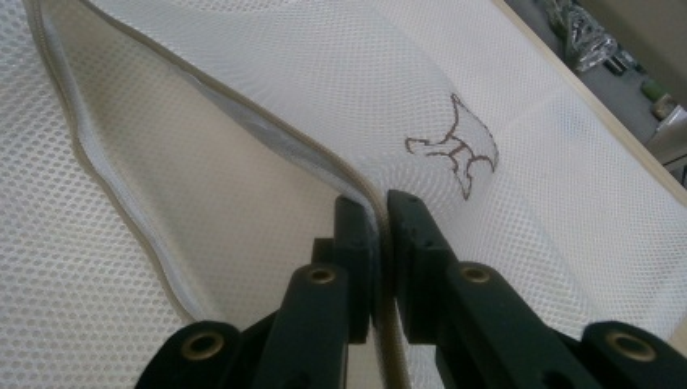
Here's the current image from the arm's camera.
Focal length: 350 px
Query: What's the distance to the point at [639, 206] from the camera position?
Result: The point at [639, 206] sits 31.0 cm from the camera.
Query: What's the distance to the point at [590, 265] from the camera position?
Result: The point at [590, 265] sits 26.7 cm from the camera.
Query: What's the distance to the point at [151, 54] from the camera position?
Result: The point at [151, 54] sits 21.3 cm from the camera.
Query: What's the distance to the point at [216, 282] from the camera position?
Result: The point at [216, 282] sits 17.8 cm from the camera.
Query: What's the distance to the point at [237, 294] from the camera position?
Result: The point at [237, 294] sits 17.9 cm from the camera.
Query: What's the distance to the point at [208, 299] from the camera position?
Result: The point at [208, 299] sits 17.4 cm from the camera.
